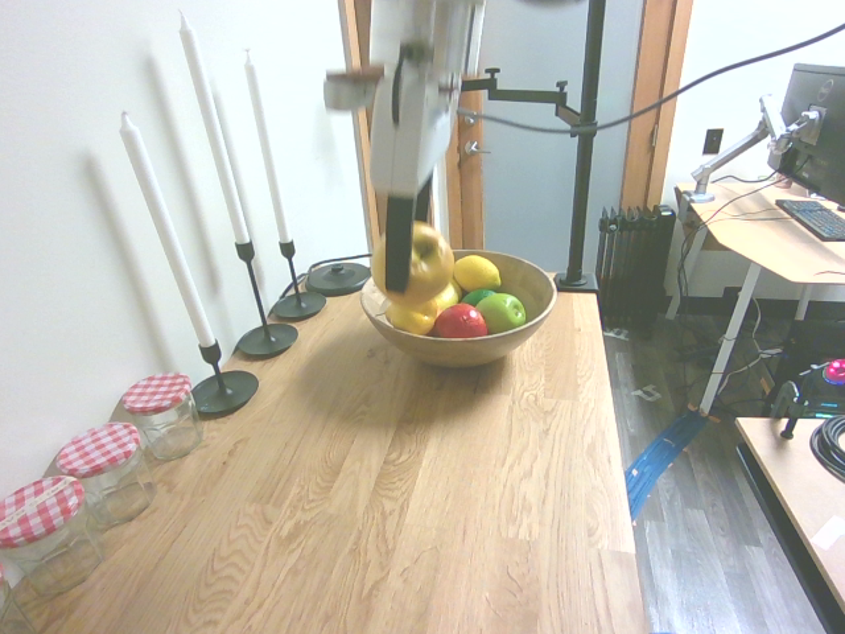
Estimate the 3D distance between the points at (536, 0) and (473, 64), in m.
0.109
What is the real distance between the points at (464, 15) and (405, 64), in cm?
7.2
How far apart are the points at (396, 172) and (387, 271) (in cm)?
11.8
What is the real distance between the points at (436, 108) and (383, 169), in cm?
9.8
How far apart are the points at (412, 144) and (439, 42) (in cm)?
8.6
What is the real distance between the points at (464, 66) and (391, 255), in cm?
16.0
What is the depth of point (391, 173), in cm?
36.9
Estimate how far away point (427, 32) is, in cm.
37.7
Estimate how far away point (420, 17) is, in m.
0.373
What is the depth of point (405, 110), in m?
0.353
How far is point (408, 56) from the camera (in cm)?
34.6
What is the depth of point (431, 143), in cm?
41.4
